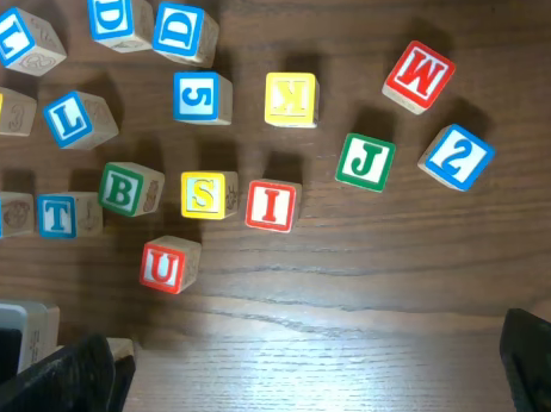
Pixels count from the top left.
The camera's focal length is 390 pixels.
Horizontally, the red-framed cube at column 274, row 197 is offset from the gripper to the left.
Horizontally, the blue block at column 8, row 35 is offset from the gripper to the left.
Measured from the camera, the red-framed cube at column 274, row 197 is 24.5 centimeters away.
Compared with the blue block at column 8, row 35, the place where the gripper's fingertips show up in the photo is lower.
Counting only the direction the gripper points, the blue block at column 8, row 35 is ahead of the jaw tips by 21.4 centimeters.
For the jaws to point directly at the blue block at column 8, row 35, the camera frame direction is up.
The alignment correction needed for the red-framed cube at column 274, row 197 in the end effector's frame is 1.3 centimeters left and 2.3 centimeters down.
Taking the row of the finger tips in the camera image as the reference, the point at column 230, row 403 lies below it.
